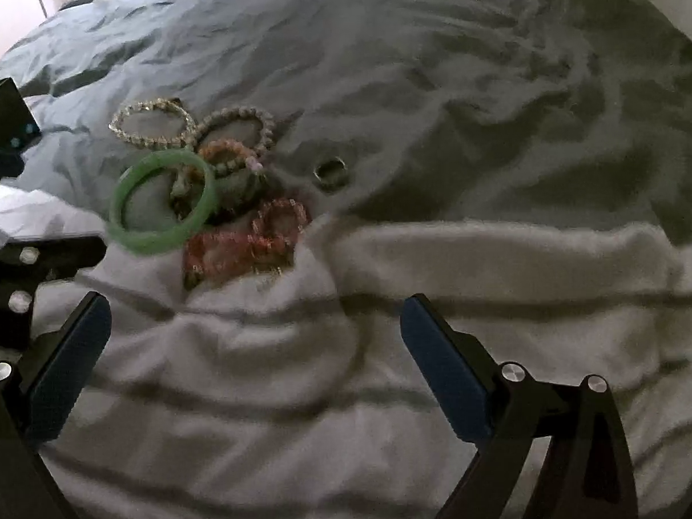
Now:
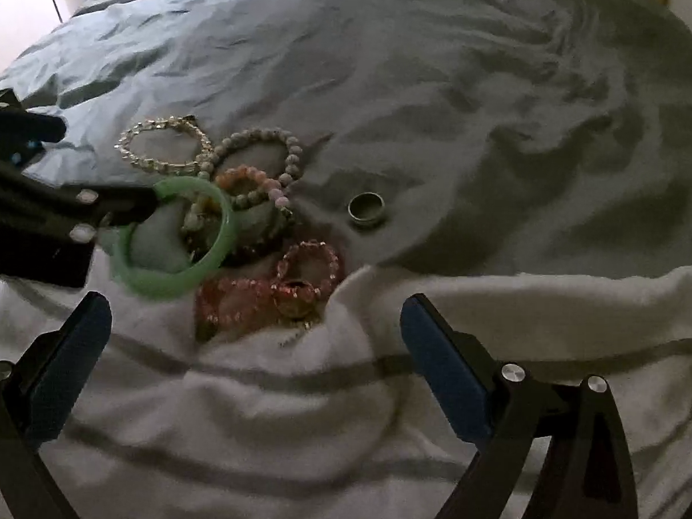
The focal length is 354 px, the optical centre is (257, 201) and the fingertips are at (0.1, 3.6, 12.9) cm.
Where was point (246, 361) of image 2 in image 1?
[228, 303]
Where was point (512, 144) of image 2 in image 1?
[465, 115]
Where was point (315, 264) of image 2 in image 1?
[286, 219]
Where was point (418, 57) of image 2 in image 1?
[383, 40]
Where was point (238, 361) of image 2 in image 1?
[221, 304]
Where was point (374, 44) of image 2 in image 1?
[344, 30]
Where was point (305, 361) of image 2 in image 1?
[278, 299]
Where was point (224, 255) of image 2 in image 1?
[207, 215]
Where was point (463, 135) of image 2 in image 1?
[421, 109]
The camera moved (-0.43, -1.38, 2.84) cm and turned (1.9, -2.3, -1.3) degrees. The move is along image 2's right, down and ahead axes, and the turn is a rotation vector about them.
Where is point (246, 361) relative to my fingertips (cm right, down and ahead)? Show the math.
Same point in image 1: (228, 303)
Lens distortion: too large to triangulate
Depth ≈ 14.8 cm
Right of the camera ≈ -0.5 cm
Down from the camera ≈ 7.2 cm
From the fingertips = (right, down, depth) − fingertips = (-0.5, 7.2, 14.8) − (0.1, 3.6, 12.9) = (-0.6, 3.6, 1.9) cm
Between the fingers? no
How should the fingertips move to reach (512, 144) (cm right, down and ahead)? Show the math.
Same point in image 1: (465, 115)
Lens distortion: too large to triangulate
Depth ≈ 16.6 cm
Right of the camera ≈ 15.0 cm
Down from the camera ≈ -3.3 cm
From the fingertips = (right, down, depth) − fingertips = (15.0, -3.3, 16.6) − (0.1, 3.6, 12.9) = (14.9, -6.9, 3.7) cm
Between the fingers? no
